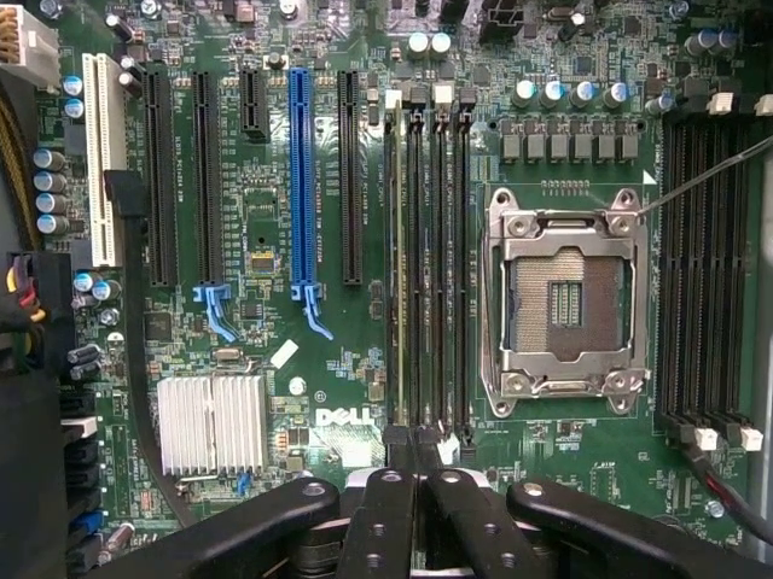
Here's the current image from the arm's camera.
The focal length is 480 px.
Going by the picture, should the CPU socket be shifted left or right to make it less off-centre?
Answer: left
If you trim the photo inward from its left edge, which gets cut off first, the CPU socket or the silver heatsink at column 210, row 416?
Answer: the silver heatsink
